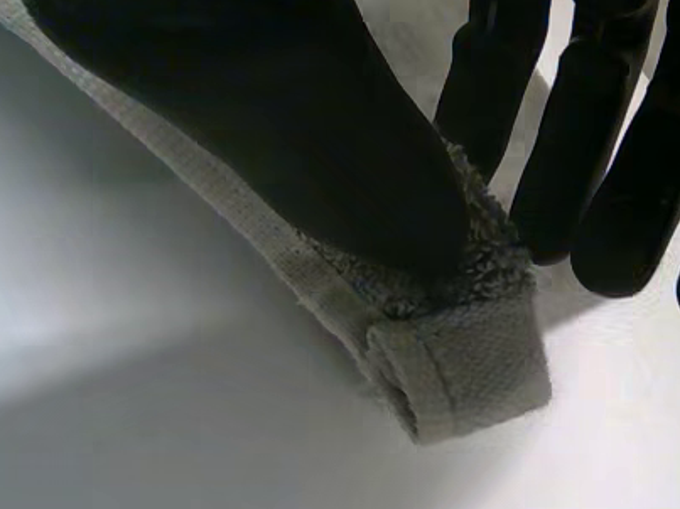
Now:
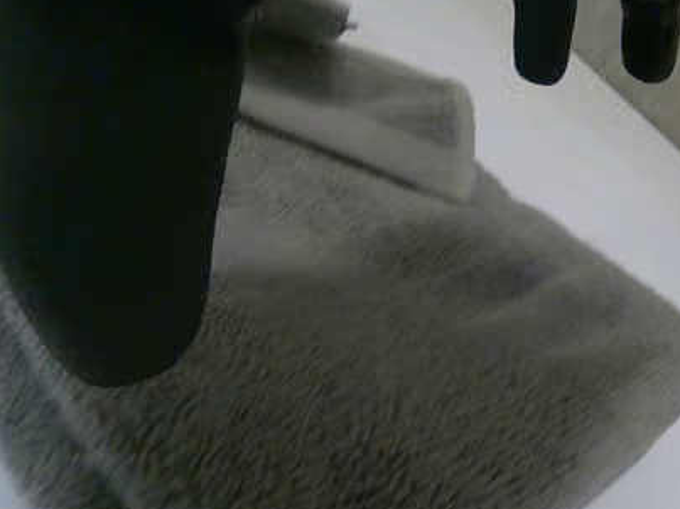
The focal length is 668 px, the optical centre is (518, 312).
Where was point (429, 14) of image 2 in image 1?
out of view
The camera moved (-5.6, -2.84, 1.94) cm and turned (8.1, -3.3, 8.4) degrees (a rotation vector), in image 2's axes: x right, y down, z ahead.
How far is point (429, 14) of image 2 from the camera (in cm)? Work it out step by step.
Same point in image 1: out of view, so can't triangulate
Depth by eye: about 56.1 cm
